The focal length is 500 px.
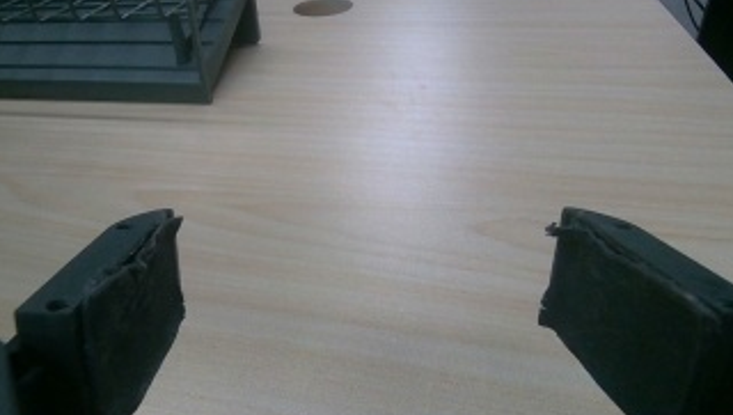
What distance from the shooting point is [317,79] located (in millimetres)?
302

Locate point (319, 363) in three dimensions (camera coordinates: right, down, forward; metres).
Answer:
(-0.014, 0.046, 0.147)

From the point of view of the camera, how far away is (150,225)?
0.085 metres

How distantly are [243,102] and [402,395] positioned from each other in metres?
0.198

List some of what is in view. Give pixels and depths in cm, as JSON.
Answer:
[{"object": "rack", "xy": [65, 40], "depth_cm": 30.2}]

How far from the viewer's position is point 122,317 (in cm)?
7.0

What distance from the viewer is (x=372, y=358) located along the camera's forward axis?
14.8cm

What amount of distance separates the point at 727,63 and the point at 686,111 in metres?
1.241

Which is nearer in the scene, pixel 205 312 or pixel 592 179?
pixel 205 312

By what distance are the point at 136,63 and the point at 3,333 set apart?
0.609ft

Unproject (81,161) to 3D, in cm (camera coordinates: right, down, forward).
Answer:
(-14.3, -2.3, 23.6)

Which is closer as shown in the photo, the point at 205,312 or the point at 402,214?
the point at 205,312

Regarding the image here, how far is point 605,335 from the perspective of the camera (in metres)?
0.082

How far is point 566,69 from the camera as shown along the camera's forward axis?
0.297 m

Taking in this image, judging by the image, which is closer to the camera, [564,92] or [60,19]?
[564,92]

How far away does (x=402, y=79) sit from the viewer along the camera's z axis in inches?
11.71

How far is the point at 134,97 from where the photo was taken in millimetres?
284

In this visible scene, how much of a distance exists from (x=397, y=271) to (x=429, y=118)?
0.360 feet
